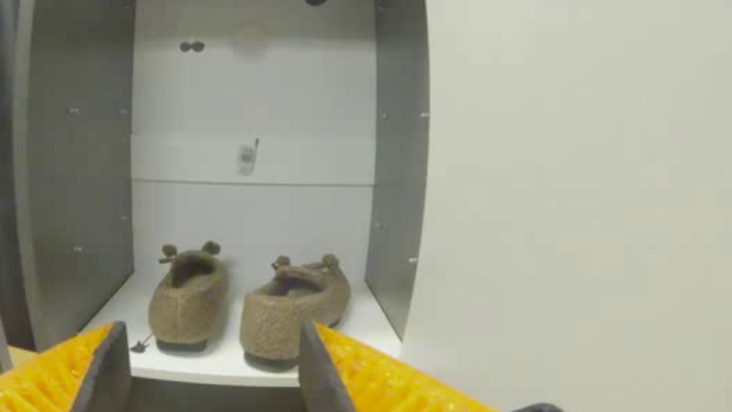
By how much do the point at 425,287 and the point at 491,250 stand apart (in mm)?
114

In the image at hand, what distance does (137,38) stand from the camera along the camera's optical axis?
1.791 ft

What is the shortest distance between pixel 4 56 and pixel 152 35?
1.893 ft

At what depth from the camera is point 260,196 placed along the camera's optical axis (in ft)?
2.056

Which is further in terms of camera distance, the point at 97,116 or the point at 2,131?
the point at 2,131

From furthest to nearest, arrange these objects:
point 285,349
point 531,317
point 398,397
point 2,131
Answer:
point 2,131 > point 285,349 > point 531,317 > point 398,397

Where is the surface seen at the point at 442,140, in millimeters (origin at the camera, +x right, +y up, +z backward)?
(61, 57, -354)

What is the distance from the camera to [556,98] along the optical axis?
0.217 metres

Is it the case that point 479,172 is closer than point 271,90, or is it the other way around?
point 479,172

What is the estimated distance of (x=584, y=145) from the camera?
20.1cm

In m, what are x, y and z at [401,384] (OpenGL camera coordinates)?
(0.013, -0.055, -0.116)

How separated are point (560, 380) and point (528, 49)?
199mm

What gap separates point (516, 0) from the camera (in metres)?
0.234

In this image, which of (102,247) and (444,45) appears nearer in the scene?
(444,45)

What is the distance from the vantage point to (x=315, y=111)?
0.617m

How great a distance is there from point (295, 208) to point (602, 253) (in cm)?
49.5

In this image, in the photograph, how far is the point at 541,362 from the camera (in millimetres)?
225

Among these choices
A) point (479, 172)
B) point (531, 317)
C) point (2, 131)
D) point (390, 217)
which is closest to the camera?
point (531, 317)

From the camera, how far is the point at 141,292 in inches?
20.91

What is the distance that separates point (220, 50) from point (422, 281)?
0.444m

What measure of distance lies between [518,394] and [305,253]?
17.98 inches

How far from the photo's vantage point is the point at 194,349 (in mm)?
402

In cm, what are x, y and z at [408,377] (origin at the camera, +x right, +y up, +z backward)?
(1.4, -5.4, -11.9)
